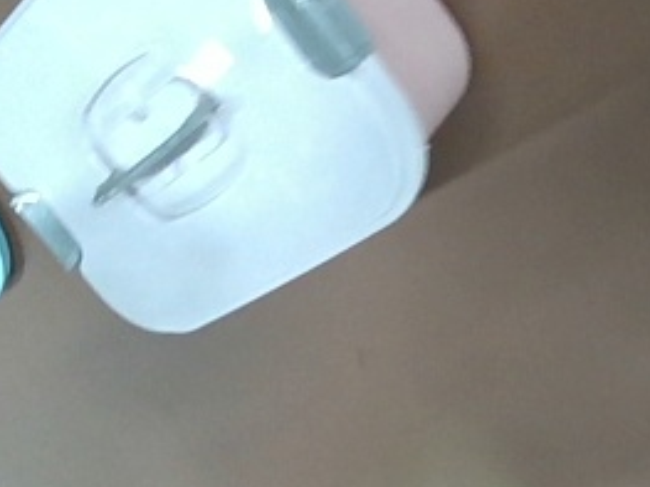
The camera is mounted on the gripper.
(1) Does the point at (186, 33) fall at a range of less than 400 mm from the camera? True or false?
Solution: false
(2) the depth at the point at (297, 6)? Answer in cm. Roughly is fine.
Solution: 50 cm
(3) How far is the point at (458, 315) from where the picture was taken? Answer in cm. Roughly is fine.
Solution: 79 cm
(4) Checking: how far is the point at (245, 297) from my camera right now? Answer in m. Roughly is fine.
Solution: 0.66 m
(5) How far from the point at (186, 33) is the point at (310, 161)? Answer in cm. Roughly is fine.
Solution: 10 cm
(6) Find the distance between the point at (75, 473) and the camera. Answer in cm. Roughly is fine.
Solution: 128 cm
